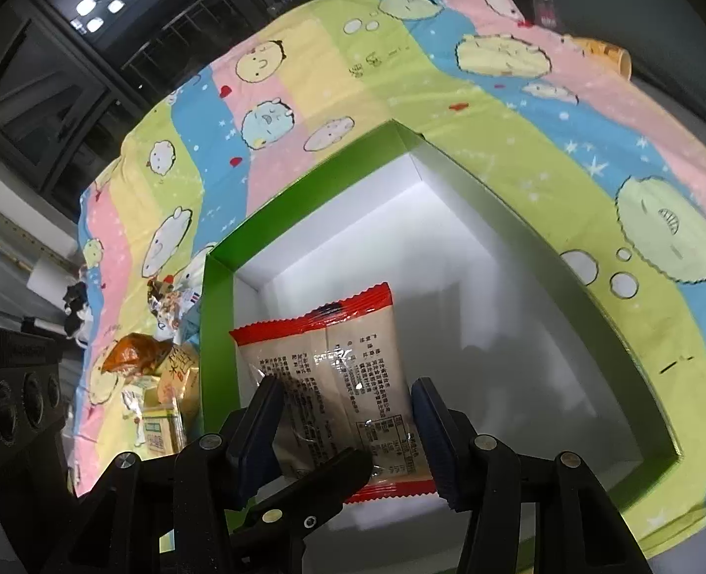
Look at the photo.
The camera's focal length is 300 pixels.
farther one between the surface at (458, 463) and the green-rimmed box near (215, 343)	the green-rimmed box near (215, 343)
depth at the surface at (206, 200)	51.0 centimetres
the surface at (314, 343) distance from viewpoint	11.6 centimetres
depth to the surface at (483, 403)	15.2 centimetres
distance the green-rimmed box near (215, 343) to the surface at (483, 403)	18.3 centimetres
